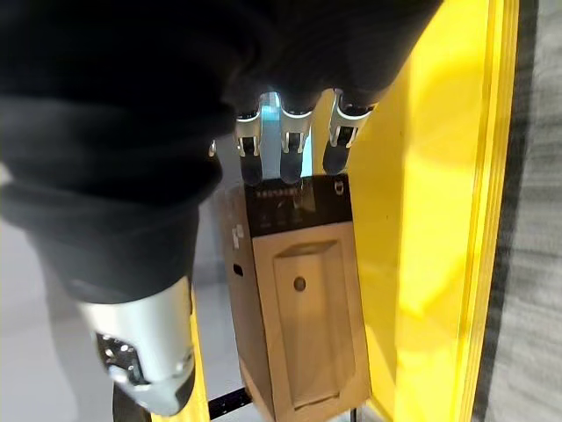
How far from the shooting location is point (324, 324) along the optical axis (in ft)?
2.049

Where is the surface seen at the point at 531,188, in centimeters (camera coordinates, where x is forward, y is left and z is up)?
(44.9, -43.8, 5.4)

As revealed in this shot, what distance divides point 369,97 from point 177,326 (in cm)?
10.1

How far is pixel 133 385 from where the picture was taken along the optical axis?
98 millimetres

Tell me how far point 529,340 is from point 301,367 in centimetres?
44.1

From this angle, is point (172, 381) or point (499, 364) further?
point (499, 364)

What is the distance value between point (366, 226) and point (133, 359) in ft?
1.801

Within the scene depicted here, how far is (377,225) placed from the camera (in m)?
0.555

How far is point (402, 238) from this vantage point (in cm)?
50.9

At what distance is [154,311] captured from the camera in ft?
0.280

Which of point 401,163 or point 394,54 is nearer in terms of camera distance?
point 394,54

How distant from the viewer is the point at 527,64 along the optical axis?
0.426 metres

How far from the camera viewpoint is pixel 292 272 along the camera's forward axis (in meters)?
0.594

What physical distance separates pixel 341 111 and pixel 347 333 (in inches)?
24.96

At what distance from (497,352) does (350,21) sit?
71.6 cm

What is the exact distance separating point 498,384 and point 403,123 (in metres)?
0.561

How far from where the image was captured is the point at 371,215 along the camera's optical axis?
1.854ft

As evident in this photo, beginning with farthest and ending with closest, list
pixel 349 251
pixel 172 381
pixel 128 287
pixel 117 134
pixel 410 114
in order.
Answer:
pixel 349 251 → pixel 410 114 → pixel 172 381 → pixel 128 287 → pixel 117 134

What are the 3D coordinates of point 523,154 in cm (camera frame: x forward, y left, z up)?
(45.2, -42.7, 11.3)

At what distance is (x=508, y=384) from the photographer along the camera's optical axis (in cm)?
52.1

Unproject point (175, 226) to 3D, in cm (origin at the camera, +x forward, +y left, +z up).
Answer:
(7.0, 2.6, -0.1)

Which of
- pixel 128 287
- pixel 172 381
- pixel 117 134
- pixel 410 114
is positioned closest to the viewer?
pixel 117 134

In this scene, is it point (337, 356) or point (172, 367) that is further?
point (337, 356)
